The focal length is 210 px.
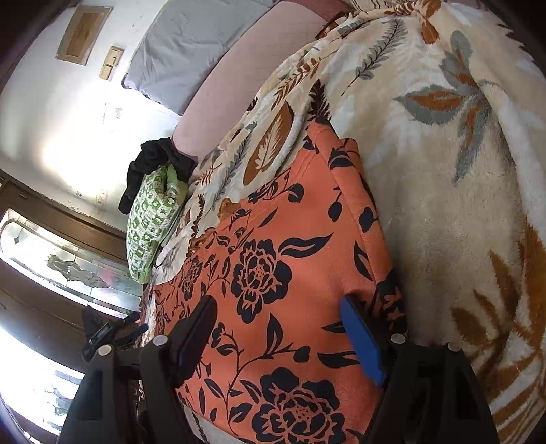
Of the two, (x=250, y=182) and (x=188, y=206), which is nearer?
(x=250, y=182)

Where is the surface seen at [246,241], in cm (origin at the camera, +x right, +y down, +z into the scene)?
(-2.8, 0.1, 19.2)

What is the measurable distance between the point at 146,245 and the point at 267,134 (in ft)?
2.030

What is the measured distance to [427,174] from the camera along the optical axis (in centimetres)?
9.2

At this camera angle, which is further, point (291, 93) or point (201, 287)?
point (291, 93)

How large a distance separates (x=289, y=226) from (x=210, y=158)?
0.540 meters

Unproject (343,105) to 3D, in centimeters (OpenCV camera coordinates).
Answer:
(7.1, -14.6, 18.5)

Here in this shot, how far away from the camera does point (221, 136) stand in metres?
0.555

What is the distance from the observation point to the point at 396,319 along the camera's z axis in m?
0.082

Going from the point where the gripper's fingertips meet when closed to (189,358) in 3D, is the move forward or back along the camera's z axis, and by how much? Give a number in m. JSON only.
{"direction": "back", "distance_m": 0.056}

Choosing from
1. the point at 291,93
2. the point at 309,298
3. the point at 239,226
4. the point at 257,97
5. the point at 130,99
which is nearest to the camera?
the point at 309,298

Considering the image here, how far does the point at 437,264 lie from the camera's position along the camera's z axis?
0.253 ft

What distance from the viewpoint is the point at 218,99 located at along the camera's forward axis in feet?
1.592

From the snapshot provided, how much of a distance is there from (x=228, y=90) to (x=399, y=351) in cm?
63.7

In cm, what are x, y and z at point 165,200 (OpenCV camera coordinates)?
(-35.5, -13.0, 59.4)

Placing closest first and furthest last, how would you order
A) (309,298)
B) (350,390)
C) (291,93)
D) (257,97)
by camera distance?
(350,390) < (309,298) < (291,93) < (257,97)

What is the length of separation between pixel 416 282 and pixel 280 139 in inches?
10.66

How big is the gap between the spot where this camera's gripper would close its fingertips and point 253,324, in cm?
3.5

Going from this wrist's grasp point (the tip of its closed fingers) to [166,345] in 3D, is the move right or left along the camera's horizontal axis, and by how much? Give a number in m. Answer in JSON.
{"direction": "left", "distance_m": 0.046}

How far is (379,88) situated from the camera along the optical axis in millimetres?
145

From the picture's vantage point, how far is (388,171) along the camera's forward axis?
11.7cm

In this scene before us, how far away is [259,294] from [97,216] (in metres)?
1.537

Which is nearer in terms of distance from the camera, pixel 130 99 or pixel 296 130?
pixel 296 130

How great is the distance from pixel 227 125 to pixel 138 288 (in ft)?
3.765

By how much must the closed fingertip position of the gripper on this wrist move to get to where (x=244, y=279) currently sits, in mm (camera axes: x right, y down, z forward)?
(-29, -4, 43)

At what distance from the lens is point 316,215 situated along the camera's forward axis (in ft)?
0.442

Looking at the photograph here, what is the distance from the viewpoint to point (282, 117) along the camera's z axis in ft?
1.016
